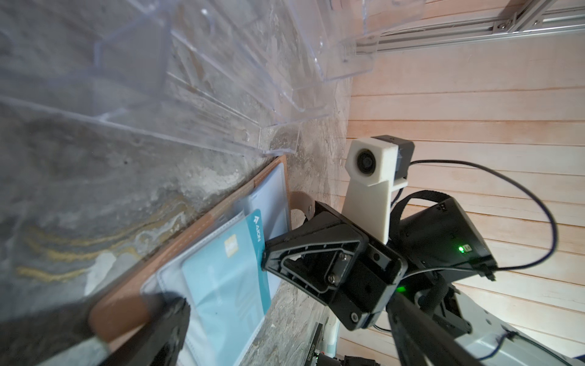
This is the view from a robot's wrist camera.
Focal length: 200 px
What forward advance puts the fingertips level with the teal credit card in cm? No need to be exact. Return JSON. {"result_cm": 2}
left/right distance from the fingertips to the teal credit card
Answer in cm. No need to be exact. Return JSON. Positive means right. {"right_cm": -4}
